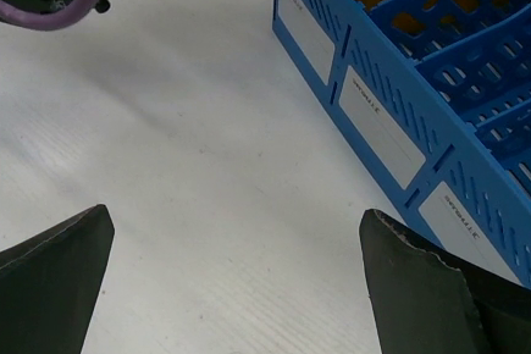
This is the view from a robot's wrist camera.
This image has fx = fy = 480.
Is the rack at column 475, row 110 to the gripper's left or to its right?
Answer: right
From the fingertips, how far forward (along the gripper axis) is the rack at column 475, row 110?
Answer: about 0.211 meters
